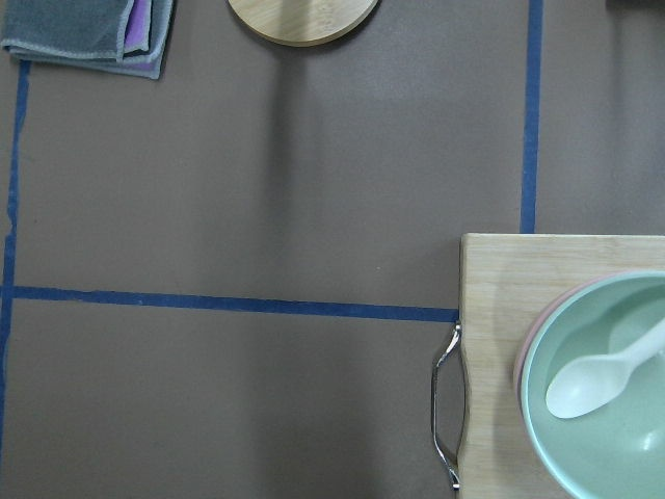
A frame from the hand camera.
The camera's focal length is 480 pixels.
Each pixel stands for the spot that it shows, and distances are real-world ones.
How far would I have to move to get from the point at x=96, y=478 to the point at x=462, y=258 in a straight line? 12.9 inches
What depth would a depth sensor at the camera report for the bowl seen at x=608, y=452? 11.6 inches
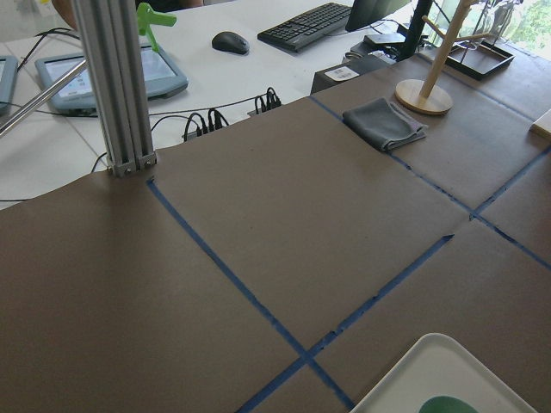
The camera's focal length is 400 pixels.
How far would I have to move to get from the point at x=122, y=213 to the tray seen at x=439, y=379 in a straight line? 17.8 inches
What depth would a depth sensor at the camera report for the point at x=499, y=286? 22.0 inches
